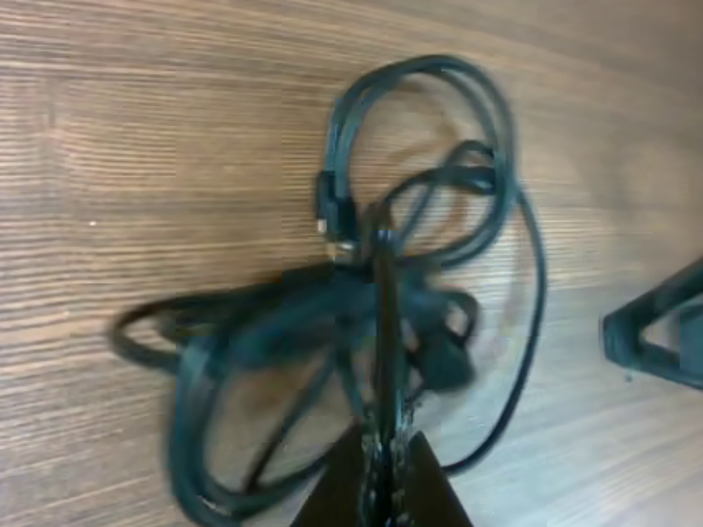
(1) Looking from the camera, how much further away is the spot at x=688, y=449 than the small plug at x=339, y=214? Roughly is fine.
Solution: 15 centimetres
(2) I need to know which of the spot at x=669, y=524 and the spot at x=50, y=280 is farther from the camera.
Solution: the spot at x=669, y=524
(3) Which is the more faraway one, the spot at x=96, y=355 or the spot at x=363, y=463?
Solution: the spot at x=96, y=355
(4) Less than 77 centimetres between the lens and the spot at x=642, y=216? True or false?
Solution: true
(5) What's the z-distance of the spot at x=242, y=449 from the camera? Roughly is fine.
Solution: 22 centimetres
